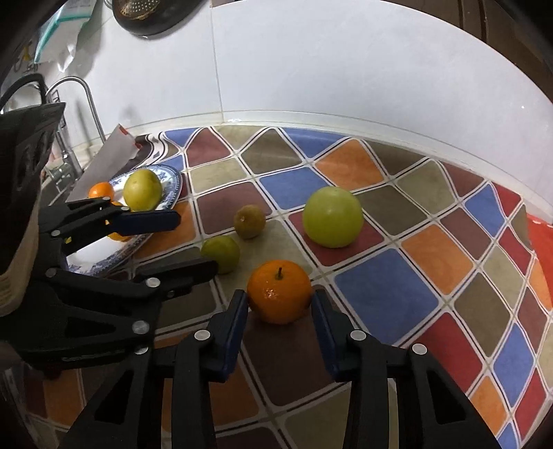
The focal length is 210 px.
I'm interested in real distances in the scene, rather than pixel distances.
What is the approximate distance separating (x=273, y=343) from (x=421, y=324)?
0.110m

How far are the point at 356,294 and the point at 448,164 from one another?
0.759 ft

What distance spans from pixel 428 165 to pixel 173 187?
32.2 centimetres

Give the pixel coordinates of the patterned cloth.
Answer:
[387, 294]

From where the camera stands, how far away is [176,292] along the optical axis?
104 mm

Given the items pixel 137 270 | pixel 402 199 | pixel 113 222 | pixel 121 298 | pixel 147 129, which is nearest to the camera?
pixel 121 298

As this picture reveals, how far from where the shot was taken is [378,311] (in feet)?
0.445

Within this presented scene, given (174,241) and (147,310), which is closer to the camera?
(147,310)

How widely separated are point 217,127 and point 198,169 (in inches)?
2.83

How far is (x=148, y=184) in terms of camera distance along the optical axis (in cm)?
19.4

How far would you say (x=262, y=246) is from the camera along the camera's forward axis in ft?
0.592

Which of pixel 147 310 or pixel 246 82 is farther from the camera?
pixel 246 82

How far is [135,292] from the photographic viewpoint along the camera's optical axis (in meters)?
0.082

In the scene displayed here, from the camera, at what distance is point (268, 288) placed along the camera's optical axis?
0.389ft

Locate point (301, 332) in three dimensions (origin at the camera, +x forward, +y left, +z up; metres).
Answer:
(0.130, -0.014, -0.062)

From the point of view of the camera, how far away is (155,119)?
32.1 centimetres

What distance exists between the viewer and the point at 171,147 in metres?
0.325

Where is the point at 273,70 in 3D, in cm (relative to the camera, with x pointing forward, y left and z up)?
(22.3, 0.8, 22.6)
